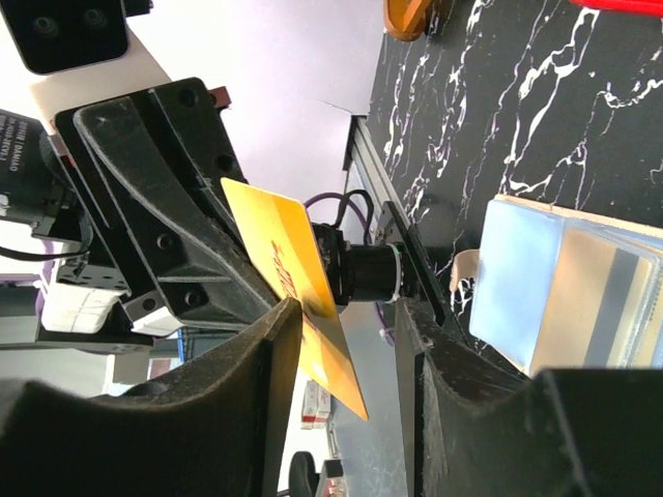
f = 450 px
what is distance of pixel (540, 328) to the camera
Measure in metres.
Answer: about 0.244 metres
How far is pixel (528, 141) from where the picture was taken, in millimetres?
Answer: about 275 millimetres
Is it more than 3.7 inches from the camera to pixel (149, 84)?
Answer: yes
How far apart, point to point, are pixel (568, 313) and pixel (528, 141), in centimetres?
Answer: about 11.5 centimetres
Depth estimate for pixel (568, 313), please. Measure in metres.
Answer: about 0.221 metres
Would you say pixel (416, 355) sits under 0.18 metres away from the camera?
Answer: yes
